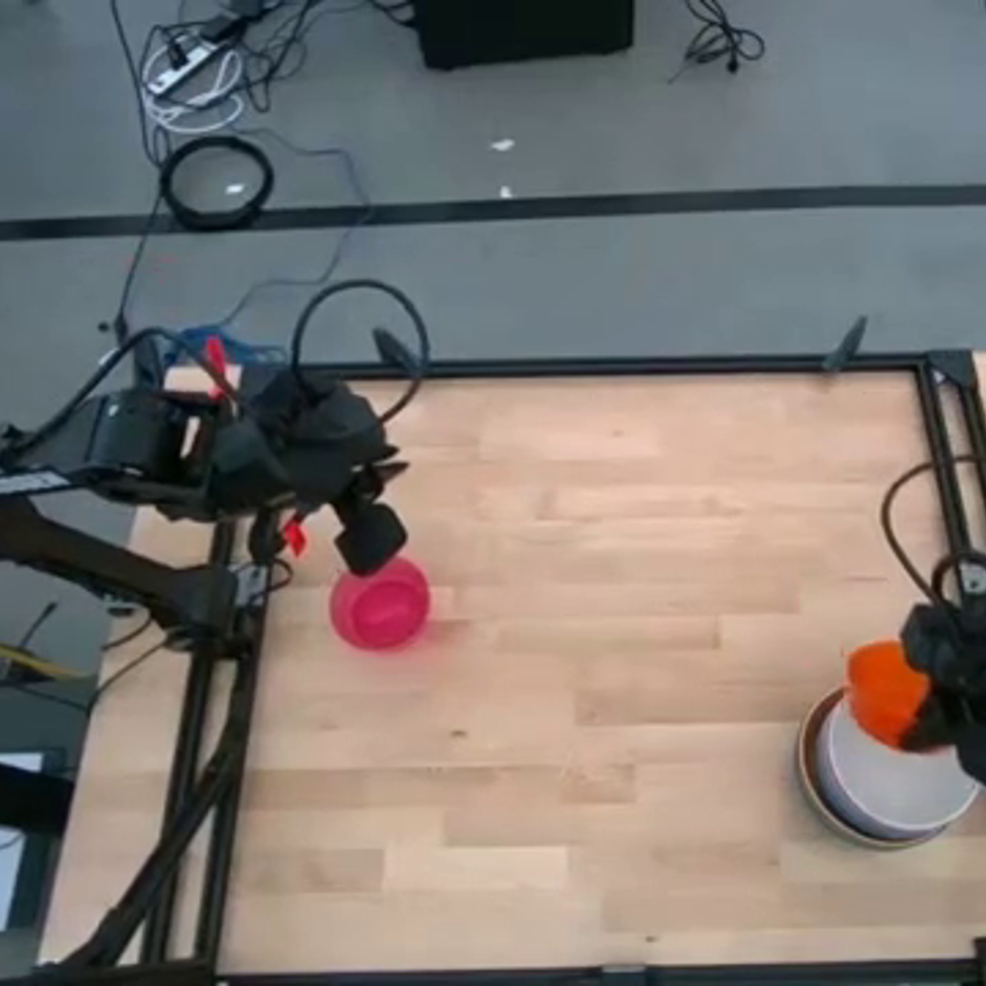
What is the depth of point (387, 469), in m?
0.769
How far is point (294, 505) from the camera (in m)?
0.689
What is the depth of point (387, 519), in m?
0.704
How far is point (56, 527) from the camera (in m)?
0.784
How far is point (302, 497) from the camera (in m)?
0.688
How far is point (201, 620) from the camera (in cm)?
89.1
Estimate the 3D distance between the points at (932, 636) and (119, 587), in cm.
73.1
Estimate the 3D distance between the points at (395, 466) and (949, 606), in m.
0.498
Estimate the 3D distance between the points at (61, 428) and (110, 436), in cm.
6.1
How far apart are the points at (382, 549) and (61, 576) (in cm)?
34.0
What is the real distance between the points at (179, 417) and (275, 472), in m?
0.090
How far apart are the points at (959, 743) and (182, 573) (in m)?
0.747
